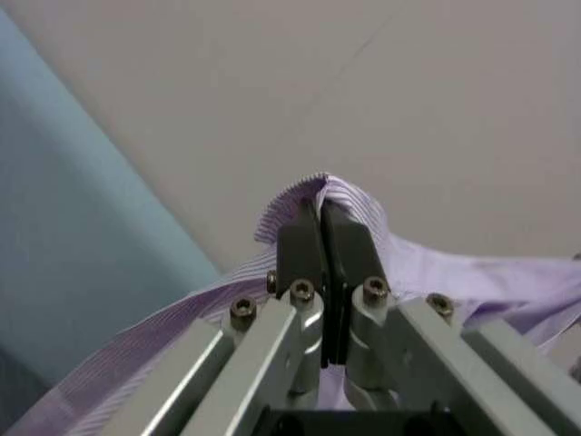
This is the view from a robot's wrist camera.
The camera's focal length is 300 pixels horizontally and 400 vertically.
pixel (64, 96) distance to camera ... 611 mm
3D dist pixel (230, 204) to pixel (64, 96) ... 387 mm
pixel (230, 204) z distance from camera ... 752 mm
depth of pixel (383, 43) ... 655 mm
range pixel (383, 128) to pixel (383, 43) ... 144 mm
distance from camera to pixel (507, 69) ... 685 mm
